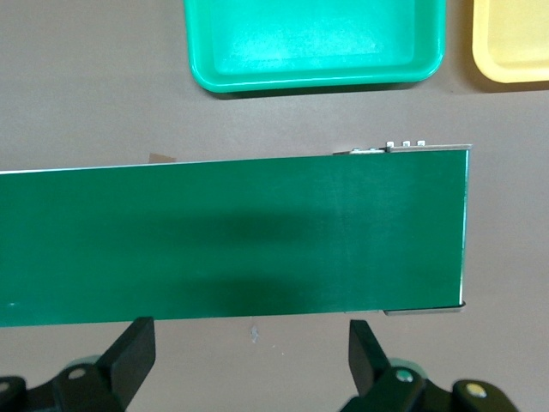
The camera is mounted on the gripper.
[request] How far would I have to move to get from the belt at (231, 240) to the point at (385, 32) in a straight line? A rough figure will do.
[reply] 267 millimeters
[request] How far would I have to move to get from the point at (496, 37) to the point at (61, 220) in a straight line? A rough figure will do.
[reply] 470 millimeters
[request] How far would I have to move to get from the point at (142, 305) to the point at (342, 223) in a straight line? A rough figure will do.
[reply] 204 millimeters
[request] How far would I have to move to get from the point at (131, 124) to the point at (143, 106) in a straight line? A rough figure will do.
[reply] 23 millimeters
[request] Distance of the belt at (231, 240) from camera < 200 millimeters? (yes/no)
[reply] No
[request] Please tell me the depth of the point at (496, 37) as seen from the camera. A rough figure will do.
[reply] 345 millimeters
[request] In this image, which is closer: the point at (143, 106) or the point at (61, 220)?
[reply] The point at (61, 220)
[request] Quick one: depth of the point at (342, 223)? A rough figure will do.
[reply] 305 millimeters
